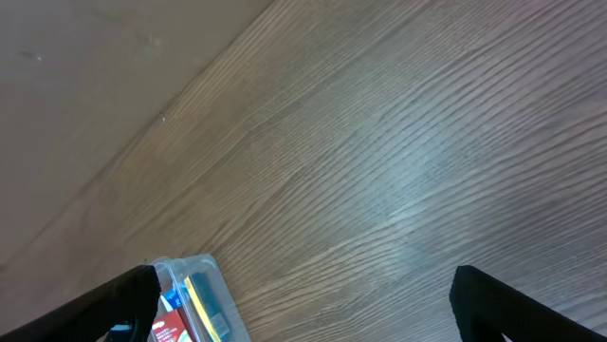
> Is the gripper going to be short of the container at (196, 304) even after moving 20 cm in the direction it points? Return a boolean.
True
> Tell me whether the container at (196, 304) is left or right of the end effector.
Looks like left.
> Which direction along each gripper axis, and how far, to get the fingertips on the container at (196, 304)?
Go 15.8 cm left, 30.4 cm down and 26.2 cm forward.
